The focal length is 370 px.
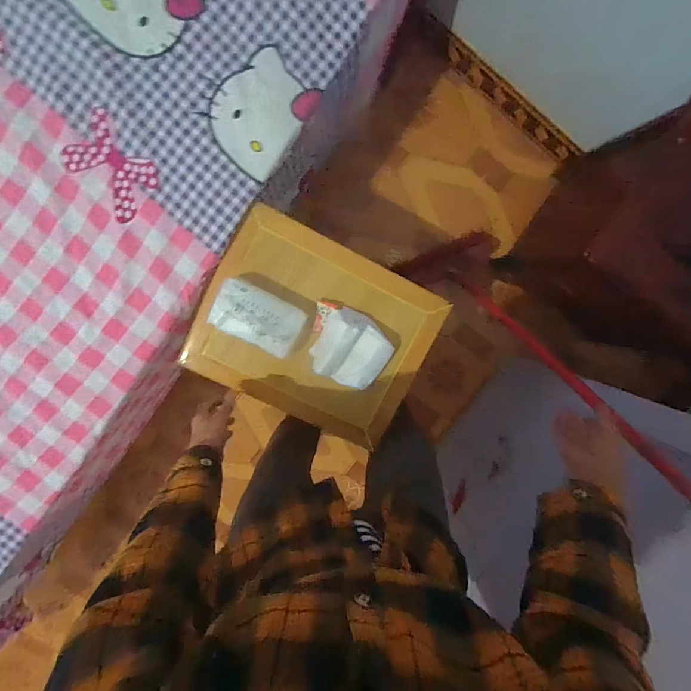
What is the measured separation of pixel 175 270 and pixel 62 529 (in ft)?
2.64

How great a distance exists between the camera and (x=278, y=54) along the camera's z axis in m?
0.62

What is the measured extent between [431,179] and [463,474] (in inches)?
34.27

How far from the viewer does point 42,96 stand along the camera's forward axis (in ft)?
2.00

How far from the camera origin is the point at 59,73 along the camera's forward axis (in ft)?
1.98

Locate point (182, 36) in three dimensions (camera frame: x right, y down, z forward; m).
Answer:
(-0.268, -0.509, 0.607)

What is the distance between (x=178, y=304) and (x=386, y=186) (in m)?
0.73

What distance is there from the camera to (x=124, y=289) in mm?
653

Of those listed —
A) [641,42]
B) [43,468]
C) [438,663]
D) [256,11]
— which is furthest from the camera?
[641,42]

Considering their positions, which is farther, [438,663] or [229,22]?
[229,22]

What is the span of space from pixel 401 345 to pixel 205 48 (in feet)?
2.02

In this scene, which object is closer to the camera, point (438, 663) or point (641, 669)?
point (438, 663)

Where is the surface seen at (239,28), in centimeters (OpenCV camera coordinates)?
(-17.5, -52.4, 60.9)

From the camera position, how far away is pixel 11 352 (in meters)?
0.67

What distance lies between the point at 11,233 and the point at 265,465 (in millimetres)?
704

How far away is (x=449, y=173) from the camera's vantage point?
1.13 m

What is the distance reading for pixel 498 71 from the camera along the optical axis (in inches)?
40.83

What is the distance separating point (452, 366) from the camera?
48.85 inches

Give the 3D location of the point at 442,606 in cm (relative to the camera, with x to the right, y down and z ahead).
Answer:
(8.2, 22.0, 31.0)

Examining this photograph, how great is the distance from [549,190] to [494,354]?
520 mm

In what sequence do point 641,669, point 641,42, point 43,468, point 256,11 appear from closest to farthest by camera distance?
point 641,669 → point 256,11 → point 43,468 → point 641,42

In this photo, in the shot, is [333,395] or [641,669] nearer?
[641,669]

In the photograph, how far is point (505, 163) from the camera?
111.7cm
